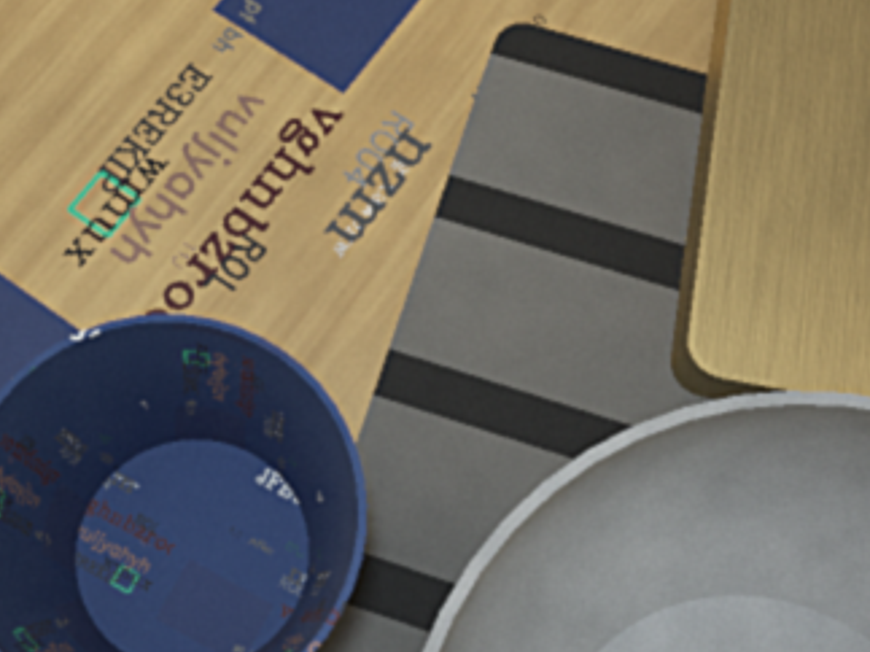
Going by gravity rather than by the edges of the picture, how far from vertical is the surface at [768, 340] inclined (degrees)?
90°
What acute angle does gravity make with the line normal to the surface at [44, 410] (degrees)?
78°
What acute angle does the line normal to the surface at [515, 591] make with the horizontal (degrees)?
34°
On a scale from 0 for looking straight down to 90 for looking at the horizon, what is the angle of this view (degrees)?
20°
